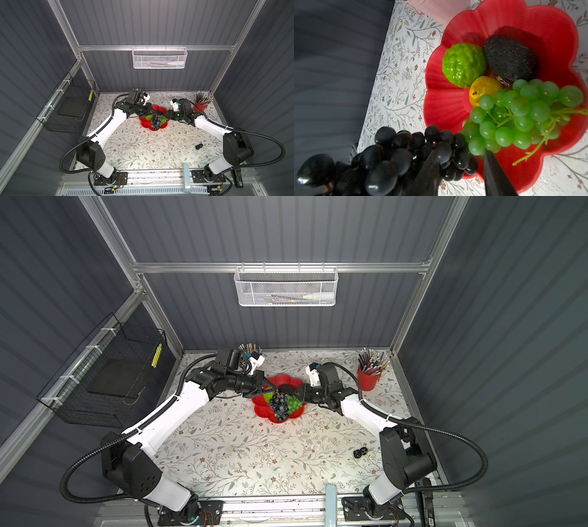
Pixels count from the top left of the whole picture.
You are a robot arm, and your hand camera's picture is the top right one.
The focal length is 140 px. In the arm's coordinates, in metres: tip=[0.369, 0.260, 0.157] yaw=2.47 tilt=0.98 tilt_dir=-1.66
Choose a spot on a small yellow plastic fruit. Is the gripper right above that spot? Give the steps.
Small yellow plastic fruit: at (483, 87)
Where the gripper would land: (504, 146)
Gap right in the picture ≈ -0.032 m
Gap up in the picture ≈ 0.066 m
Picture right, in the arm's axes = (cos(yaw), sin(yaw)) = (cos(2.47), sin(2.47)) = (-0.783, 0.622)
Picture up, in the arm's axes = (-sin(yaw), cos(yaw)) = (-0.622, -0.783)
Move = gap right × picture right + gap up × picture up = -0.032 × (-0.783, 0.622) + 0.066 × (-0.622, -0.783) = (-0.016, -0.072) m
Target = tip + move = (0.369, 0.260) + (-0.016, -0.072) = (0.353, 0.188) m
Length of the move = √((-0.016)² + (-0.072)²) = 0.074 m
Lined up (within 0.02 m)? 0.074 ≥ 0.02, so no
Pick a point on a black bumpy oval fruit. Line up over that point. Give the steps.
Black bumpy oval fruit: at (511, 58)
Where the gripper would land: (504, 146)
Gap right in the picture ≈ 0.012 m
Gap up in the picture ≈ 0.093 m
Picture right, in the arm's axes = (cos(yaw), sin(yaw)) = (cos(2.47), sin(2.47)) = (-0.783, 0.622)
Picture up, in the arm's axes = (-sin(yaw), cos(yaw)) = (-0.622, -0.783)
Move = gap right × picture right + gap up × picture up = 0.012 × (-0.783, 0.622) + 0.093 × (-0.622, -0.783) = (-0.067, -0.065) m
Target = tip + move = (0.369, 0.260) + (-0.067, -0.065) = (0.302, 0.195) m
Length of the move = √((-0.067)² + (-0.065)²) = 0.093 m
Lined up before the move (within 0.02 m)? 0.093 ≥ 0.02, so no
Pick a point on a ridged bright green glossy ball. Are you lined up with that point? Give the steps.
Ridged bright green glossy ball: at (463, 64)
Where the gripper would land: (504, 146)
Gap right in the picture ≈ -0.057 m
Gap up in the picture ≈ 0.100 m
Picture right, in the arm's axes = (cos(yaw), sin(yaw)) = (cos(2.47), sin(2.47)) = (-0.783, 0.622)
Picture up, in the arm's axes = (-sin(yaw), cos(yaw)) = (-0.622, -0.783)
Move = gap right × picture right + gap up × picture up = -0.057 × (-0.783, 0.622) + 0.100 × (-0.622, -0.783) = (-0.018, -0.114) m
Target = tip + move = (0.369, 0.260) + (-0.018, -0.114) = (0.351, 0.146) m
Length of the move = √((-0.018)² + (-0.114)²) = 0.115 m
Lined up (within 0.02 m)? 0.115 ≥ 0.02, so no
